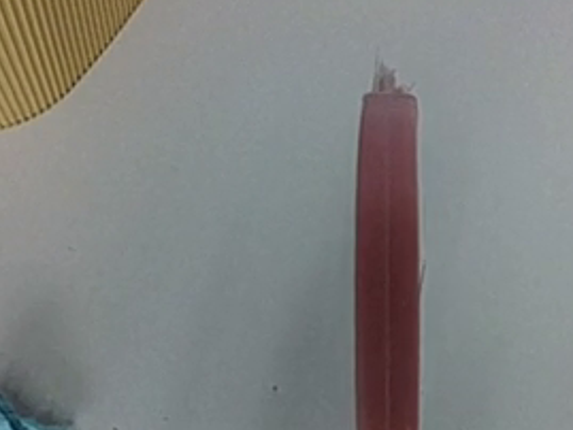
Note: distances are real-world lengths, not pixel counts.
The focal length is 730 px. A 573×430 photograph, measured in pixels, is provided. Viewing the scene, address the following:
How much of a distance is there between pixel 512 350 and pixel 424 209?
8.4 cm

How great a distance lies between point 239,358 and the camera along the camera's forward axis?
12.80 inches

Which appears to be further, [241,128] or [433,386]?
[241,128]

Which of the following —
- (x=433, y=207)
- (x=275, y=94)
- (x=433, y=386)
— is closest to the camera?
(x=433, y=386)

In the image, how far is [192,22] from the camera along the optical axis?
1.393 ft

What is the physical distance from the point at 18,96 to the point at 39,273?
0.10 meters

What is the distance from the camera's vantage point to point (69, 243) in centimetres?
35.2

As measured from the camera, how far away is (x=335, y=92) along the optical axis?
1.313ft

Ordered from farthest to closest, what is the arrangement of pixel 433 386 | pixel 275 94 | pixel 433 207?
pixel 275 94 → pixel 433 207 → pixel 433 386

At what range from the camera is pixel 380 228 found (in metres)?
0.11

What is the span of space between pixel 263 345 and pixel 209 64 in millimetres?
168

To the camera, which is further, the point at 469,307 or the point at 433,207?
the point at 433,207

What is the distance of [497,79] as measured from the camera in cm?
41.0

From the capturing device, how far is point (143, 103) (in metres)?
0.40

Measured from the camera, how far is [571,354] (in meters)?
0.33

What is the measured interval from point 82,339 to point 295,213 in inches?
4.69

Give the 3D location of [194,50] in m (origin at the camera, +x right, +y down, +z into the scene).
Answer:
(-0.053, -0.095, 0.413)

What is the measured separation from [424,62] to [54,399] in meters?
0.27

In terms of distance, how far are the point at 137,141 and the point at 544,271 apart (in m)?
0.22

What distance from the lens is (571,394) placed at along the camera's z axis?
0.32 meters

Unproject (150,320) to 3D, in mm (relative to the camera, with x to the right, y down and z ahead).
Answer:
(-63, 48, 333)

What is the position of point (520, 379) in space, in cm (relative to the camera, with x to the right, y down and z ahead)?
(10.9, 7.6, 32.1)
